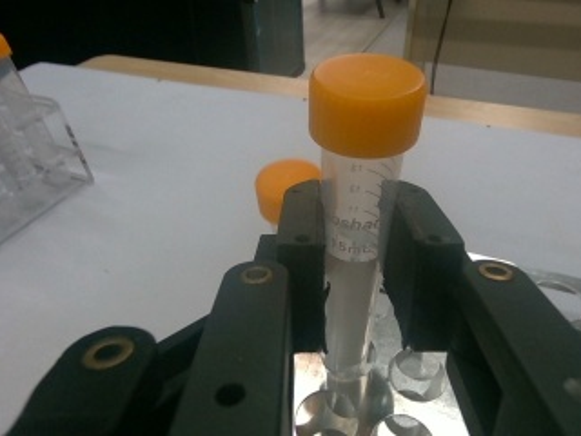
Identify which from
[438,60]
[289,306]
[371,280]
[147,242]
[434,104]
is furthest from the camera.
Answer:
[438,60]

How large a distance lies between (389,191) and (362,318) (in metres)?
0.037

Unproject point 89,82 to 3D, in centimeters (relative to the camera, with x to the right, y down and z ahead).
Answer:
(-25.4, -17.2, 52.4)

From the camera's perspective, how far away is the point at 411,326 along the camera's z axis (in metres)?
0.080

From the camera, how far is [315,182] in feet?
0.339

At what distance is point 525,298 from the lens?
64mm

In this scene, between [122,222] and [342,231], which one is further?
[122,222]

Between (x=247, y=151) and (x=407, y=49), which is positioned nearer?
(x=247, y=151)

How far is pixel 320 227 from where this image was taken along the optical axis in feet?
0.269

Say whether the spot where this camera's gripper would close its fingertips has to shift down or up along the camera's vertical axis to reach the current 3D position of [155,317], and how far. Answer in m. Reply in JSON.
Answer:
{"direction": "down", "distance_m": 0.052}

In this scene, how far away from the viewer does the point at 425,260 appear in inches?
2.95

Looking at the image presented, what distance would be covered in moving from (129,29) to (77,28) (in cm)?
15.8

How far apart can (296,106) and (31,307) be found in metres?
0.308

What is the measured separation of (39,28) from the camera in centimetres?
114.3

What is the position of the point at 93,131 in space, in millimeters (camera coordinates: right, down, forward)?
(-201, -89, 422)

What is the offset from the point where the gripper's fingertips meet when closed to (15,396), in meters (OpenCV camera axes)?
(-0.157, 0.084, 0.100)

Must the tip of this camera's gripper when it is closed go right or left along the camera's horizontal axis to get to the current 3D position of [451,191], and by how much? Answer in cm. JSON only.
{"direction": "right", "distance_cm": 11.2}

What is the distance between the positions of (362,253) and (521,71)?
5.144 ft

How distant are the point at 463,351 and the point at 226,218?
0.807 ft

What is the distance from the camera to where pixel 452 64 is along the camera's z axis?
139.4 centimetres

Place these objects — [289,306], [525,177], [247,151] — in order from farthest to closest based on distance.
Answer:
[247,151] > [525,177] > [289,306]

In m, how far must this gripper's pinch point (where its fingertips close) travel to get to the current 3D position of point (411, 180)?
0.233

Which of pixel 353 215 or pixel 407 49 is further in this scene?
pixel 407 49

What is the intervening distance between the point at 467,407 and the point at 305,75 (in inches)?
94.32

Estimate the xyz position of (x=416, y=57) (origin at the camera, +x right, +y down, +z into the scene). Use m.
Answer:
(0.483, -0.614, 1.467)

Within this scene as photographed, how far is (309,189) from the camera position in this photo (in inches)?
3.80

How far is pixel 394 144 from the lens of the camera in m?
0.067
